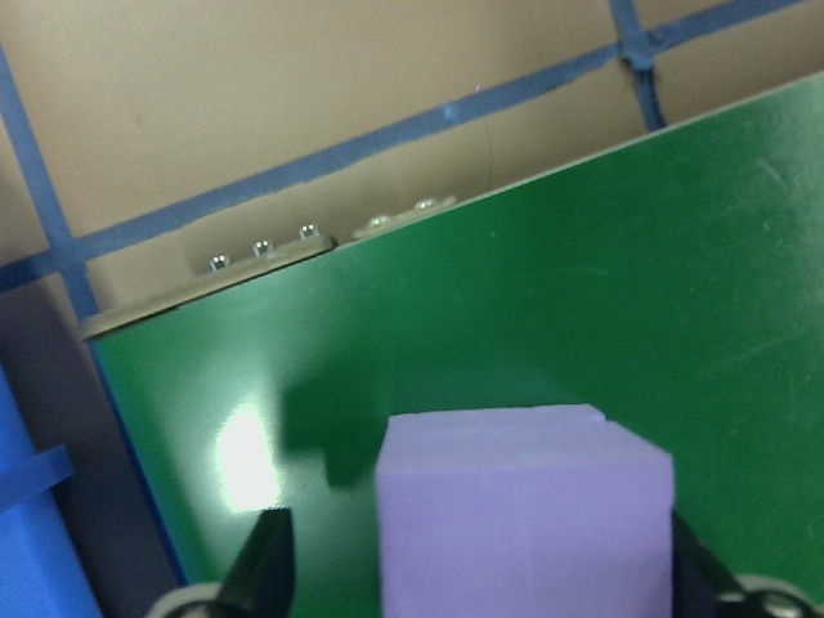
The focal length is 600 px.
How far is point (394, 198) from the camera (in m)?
0.238
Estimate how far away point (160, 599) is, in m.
0.247
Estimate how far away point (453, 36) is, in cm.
23.4
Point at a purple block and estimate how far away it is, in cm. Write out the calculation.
Location: (528, 515)
Opposite edges: (377, 511), (672, 511)
Span in pixels = 672 - 377 = 295 px
Physical span ~ 6.1 cm
Distance = focal length * physical span / span in pixels = 600 * 6.1 / 295 = 12.4 cm
